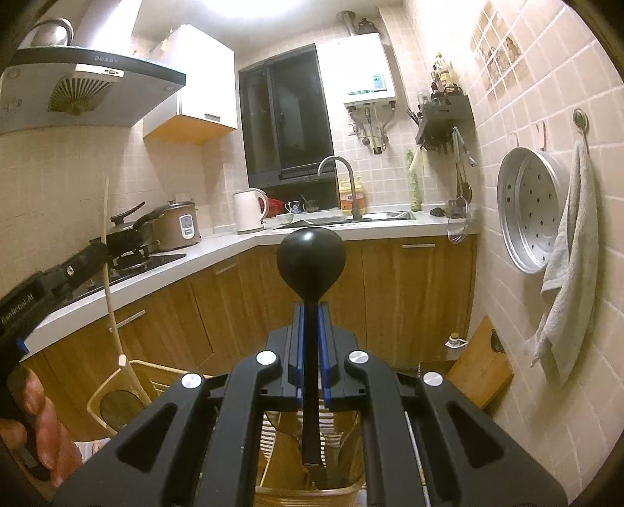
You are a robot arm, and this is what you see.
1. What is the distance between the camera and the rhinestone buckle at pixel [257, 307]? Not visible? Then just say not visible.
not visible
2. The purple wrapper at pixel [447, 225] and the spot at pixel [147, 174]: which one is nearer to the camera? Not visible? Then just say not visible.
not visible
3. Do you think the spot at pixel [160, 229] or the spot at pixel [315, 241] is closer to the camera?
The spot at pixel [315, 241]
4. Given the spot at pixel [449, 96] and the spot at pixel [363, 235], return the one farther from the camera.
The spot at pixel [363, 235]
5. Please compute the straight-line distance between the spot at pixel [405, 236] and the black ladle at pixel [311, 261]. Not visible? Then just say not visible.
906 millimeters
